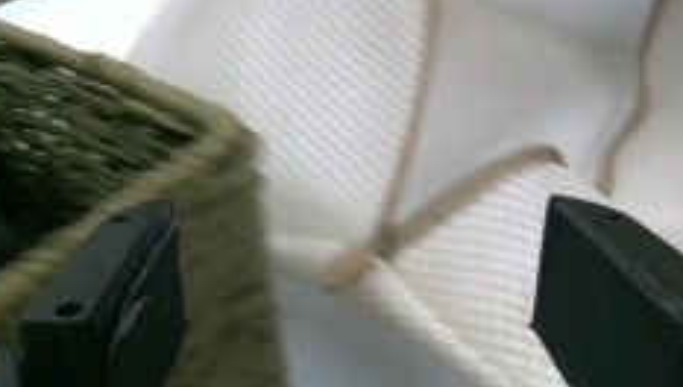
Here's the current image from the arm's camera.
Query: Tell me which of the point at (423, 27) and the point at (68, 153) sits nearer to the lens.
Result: the point at (68, 153)
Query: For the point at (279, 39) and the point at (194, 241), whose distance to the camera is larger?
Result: the point at (279, 39)
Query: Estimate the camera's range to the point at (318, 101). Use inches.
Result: 8.9 inches
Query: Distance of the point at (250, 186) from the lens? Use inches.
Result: 5.7 inches
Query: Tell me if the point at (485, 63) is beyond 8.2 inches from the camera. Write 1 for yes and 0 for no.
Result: 1
